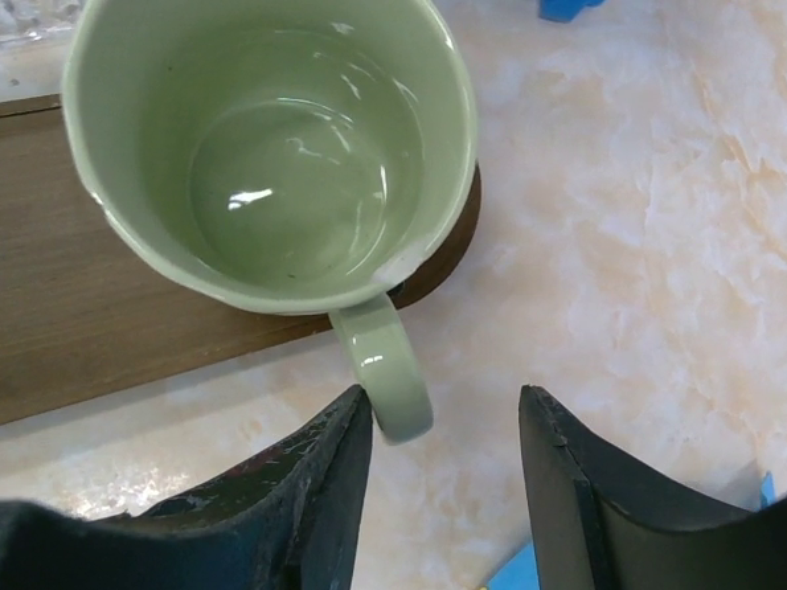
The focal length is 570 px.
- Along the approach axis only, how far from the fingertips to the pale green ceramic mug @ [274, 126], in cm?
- approximately 8.2 cm
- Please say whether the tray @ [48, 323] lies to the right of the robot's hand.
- no
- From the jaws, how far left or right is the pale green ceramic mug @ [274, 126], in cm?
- 5.5 cm to the left
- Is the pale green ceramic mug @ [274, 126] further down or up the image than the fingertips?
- up
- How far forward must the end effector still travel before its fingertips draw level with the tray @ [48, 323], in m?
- approximately 0.041 m
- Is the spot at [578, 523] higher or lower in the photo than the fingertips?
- lower
